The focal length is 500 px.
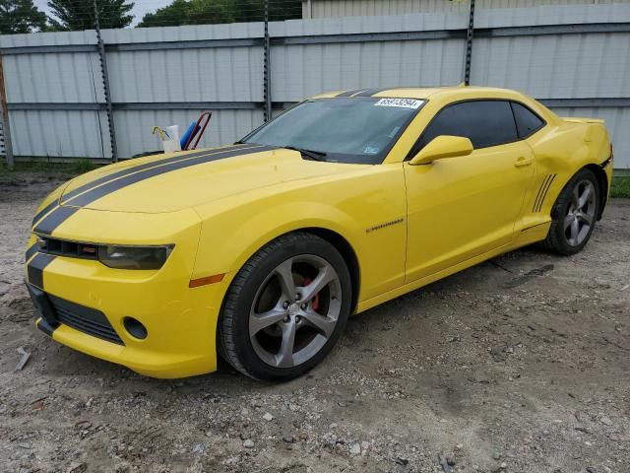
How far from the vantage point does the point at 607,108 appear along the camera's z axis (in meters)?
7.39

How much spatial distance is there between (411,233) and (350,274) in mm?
456

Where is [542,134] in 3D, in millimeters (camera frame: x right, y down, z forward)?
(1823, -815, 4031)

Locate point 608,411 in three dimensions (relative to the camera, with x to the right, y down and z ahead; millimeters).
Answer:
(1361, 809, 2334)

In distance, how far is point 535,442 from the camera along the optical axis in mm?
2137

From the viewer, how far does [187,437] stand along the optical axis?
2.19m

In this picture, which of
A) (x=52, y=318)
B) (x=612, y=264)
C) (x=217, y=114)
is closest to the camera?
(x=52, y=318)

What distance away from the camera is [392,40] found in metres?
7.68

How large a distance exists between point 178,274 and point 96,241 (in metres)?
0.41

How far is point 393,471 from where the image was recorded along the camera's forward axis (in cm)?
199

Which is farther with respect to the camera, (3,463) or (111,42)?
(111,42)

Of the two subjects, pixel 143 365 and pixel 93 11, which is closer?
pixel 143 365

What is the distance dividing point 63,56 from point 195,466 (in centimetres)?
888

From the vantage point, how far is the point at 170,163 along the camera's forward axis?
9.70ft

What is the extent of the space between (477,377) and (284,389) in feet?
3.30

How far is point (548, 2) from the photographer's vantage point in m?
12.5

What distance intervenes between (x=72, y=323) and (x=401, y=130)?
82.9 inches

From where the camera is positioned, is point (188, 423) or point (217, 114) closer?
point (188, 423)

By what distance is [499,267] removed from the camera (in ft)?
13.9

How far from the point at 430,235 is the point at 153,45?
714 centimetres

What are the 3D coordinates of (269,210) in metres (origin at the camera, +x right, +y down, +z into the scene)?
(-0.21, -0.12, 2.34)

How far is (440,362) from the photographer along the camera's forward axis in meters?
2.79

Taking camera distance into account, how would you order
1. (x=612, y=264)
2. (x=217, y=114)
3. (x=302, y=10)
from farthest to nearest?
(x=302, y=10)
(x=217, y=114)
(x=612, y=264)
